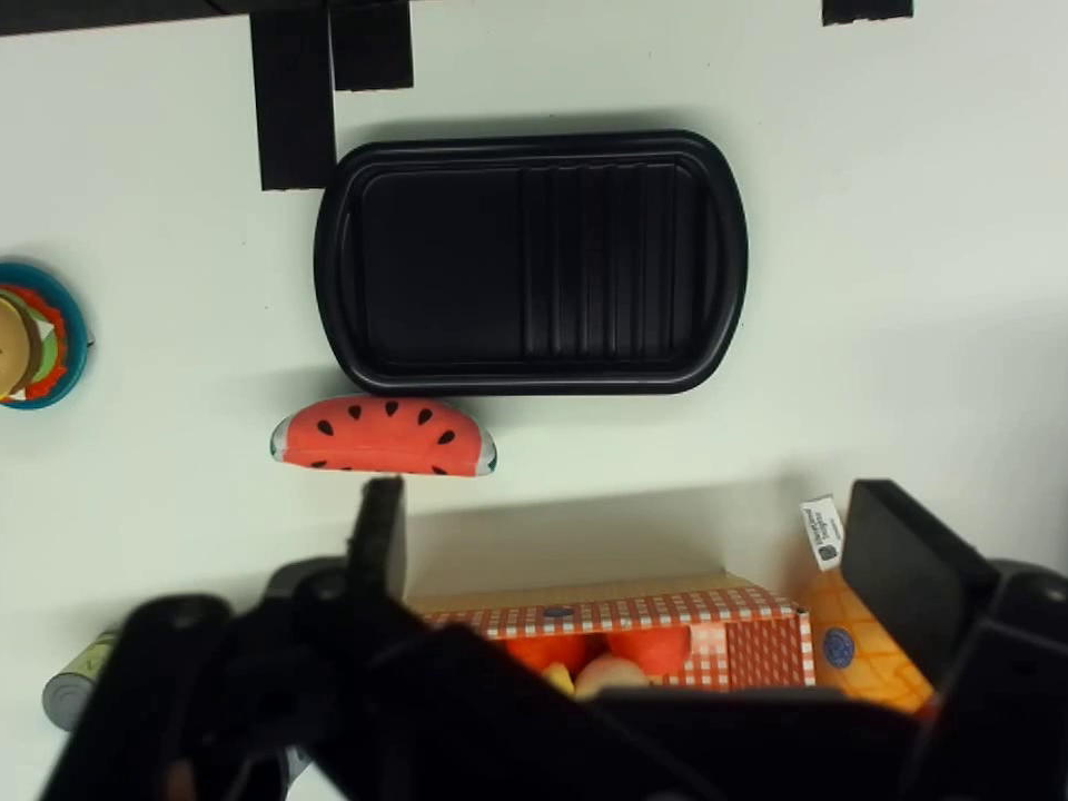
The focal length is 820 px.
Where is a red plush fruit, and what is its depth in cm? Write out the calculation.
Pixel: (655, 649)
Opposite edges: (615, 655), (690, 649)
Size in the image = √((690 − 615)² + (655 − 649)²) = 75 px
Physical size ≈ 4.7 cm
Distance from the camera = focal length × physical size / size in the image = 820 × 4.7 / 75 = 51.4 cm
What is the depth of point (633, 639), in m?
0.503
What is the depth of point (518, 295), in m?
0.520
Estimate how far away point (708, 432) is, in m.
0.529
